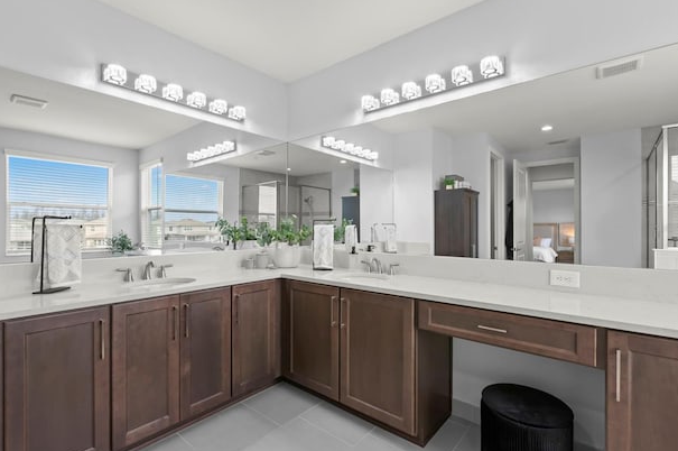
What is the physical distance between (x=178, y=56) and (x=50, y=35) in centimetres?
78

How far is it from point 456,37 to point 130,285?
2688mm

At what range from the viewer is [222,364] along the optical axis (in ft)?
6.83

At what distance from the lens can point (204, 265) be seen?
2588 mm

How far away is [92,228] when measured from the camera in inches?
80.4

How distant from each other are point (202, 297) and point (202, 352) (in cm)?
34

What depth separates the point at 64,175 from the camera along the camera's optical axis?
1.97 metres

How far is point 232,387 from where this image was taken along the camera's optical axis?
7.02 feet

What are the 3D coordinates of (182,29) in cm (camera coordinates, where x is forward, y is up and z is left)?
(238, 144, 115)

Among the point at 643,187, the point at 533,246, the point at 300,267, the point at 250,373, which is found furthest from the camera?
the point at 300,267

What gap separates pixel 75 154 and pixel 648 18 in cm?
319

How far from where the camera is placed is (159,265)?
91.1 inches

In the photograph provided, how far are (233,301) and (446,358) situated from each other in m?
1.43

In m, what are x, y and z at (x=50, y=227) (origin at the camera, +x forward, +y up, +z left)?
(1.72, -0.01, 1.53)

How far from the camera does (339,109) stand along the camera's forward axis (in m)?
2.90

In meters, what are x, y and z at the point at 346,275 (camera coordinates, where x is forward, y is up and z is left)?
(2.46, -0.38, -0.06)

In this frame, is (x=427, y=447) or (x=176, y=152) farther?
(x=176, y=152)

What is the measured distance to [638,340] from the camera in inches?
45.3

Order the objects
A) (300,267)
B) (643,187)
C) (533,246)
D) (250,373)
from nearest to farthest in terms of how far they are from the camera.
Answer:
(643,187) < (533,246) < (250,373) < (300,267)

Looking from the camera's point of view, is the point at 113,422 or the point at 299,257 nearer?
the point at 113,422

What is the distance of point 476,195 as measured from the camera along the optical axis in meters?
2.16

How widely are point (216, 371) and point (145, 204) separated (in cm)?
129
